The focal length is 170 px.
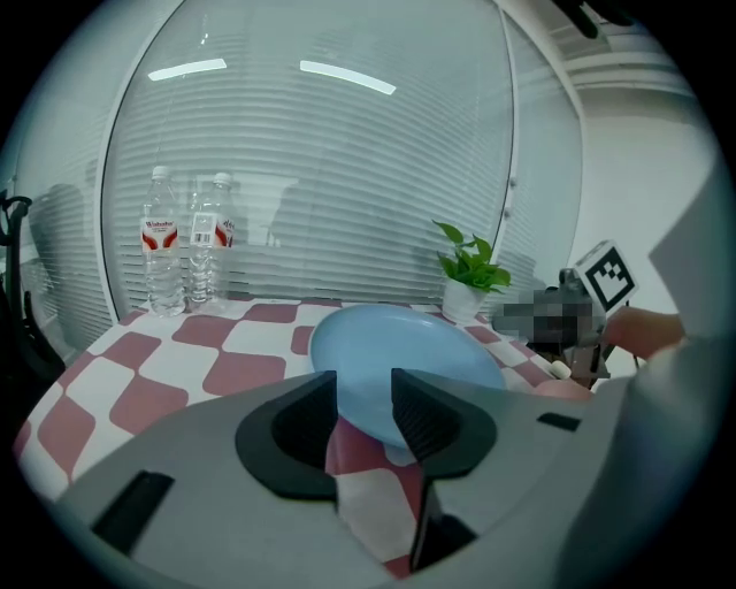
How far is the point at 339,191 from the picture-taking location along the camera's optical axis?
0.322 meters

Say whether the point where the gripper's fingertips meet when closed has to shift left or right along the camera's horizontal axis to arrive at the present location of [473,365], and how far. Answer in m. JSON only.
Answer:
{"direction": "right", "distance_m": 0.147}

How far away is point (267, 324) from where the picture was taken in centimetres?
24.6

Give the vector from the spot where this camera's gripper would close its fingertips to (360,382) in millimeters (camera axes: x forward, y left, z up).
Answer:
(71, 15, -52)

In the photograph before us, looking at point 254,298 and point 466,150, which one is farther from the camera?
point 466,150

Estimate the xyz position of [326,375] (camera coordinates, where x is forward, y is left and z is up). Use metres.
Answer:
(0.091, 0.023, -0.050)

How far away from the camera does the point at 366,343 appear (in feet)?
0.810

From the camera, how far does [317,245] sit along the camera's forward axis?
1.146 ft

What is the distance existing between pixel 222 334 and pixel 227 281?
0.111 m

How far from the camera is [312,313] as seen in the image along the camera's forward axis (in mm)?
309

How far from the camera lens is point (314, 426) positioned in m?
0.070

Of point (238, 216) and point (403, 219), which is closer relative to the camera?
point (238, 216)

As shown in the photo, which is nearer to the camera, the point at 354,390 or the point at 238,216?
the point at 354,390

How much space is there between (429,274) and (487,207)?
0.292m

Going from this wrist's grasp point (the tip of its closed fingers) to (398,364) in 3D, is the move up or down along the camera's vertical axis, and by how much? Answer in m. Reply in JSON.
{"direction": "down", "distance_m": 0.048}

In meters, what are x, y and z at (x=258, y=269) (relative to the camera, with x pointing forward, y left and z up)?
(0.326, 0.226, 0.040)

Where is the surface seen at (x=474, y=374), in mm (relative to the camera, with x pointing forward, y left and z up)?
(203, -149, -119)

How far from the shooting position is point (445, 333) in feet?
0.921

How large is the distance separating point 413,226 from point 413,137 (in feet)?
0.692

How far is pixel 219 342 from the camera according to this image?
0.600 ft

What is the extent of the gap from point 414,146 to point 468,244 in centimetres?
26.3

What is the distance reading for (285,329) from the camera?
24.7 cm

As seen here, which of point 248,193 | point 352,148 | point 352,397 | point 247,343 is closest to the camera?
point 352,397

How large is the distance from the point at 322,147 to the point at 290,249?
0.703 ft

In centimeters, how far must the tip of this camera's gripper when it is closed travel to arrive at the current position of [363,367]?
10.4

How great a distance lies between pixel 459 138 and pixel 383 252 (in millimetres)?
374

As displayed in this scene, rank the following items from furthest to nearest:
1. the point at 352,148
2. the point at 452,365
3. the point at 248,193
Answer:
the point at 352,148
the point at 248,193
the point at 452,365
